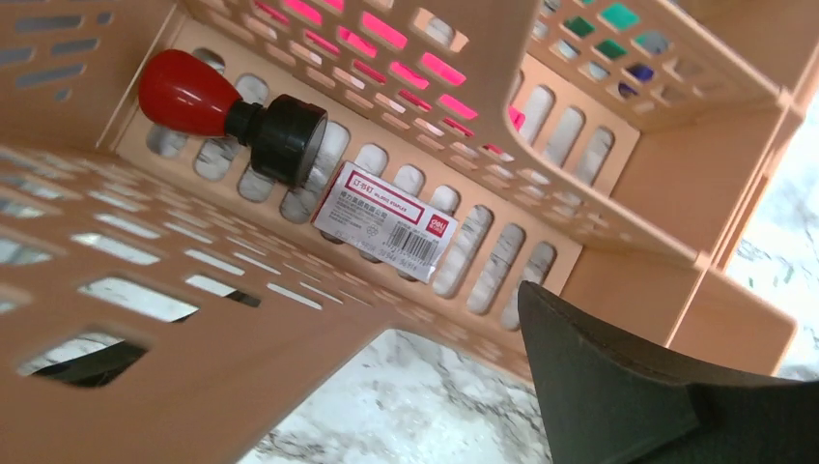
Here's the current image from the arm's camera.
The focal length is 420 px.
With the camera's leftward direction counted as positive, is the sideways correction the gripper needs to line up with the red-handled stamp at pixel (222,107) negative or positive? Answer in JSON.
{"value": "positive"}
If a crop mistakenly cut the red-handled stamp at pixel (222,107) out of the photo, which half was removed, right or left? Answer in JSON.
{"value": "left"}
